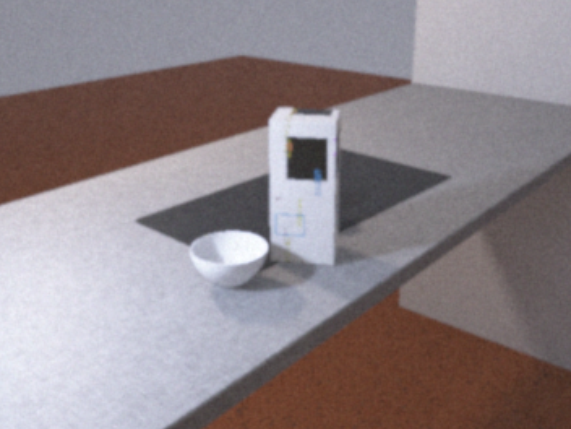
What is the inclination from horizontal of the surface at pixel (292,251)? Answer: 90 deg.
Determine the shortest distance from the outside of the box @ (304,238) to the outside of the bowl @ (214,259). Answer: 0.021 m.
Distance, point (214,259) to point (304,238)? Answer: 0.115 m.
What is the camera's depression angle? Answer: 23 deg.
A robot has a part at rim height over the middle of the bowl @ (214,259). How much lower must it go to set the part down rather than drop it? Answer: 0.039 m.
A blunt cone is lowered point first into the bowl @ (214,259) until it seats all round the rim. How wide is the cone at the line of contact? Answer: 0.090 m.
